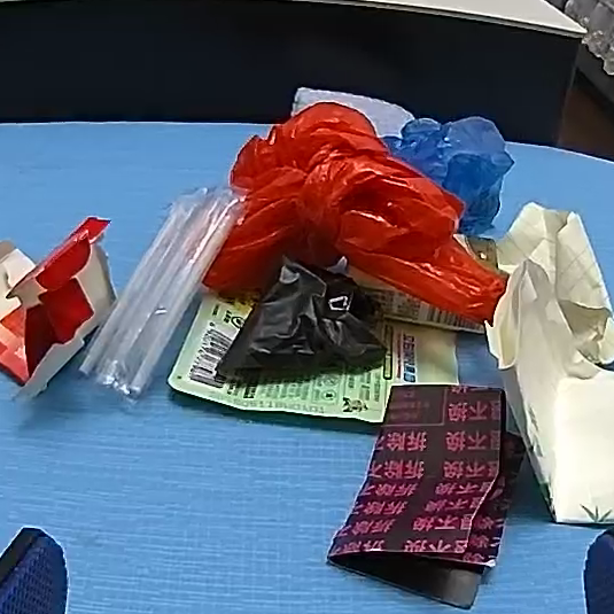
### Which direction, right or left, in the image should the black wrapper be carried to place it onto the dark patterned pouch?
(1) left
(2) right
2

### Which side edge of the frame is the blue bag located at 461,156 closest to: right or left?
(1) right
(2) left
1

### Which side of the frame should the arm head for if it wants to touch the cabinet located at 212,41: right or left?
(1) left
(2) right
1

### Would nudging the camera leftward bring the red-and-white carton located at 41,309 closer to the middle of the view?
(1) yes
(2) no
1

### To close the gap between the black wrapper and the dark patterned pouch by moving only the dark patterned pouch, which way should the arm slide it in the image, left or right?
(1) left
(2) right
1

